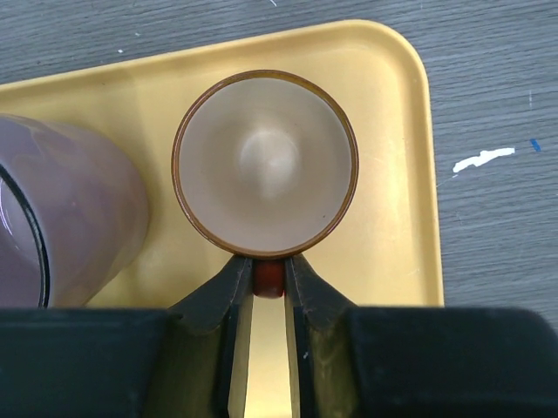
How far away does the surface at <44, 49> sit from the point where this was shot?
1. 16.9 centimetres
2. 7.8 centimetres
Answer:
1.
Depth to the surface at <432, 135>, please.
1. 17.0 centimetres
2. 32.8 centimetres
Answer:
1.
The surface at <114, 273> further away than the surface at <42, 143>?
1. No
2. Yes
Answer:
2.
Judging from the image, how far is the surface at <114, 273> from the surface at <487, 166>?
1. 10.5 centimetres
2. 5.9 centimetres
3. 18.8 centimetres
Answer:
3.
Give me the direct distance from the surface at <432, 135> to the surface at <42, 143>.
1. 16.7 centimetres
2. 7.2 centimetres
3. 11.0 centimetres
Answer:
1.
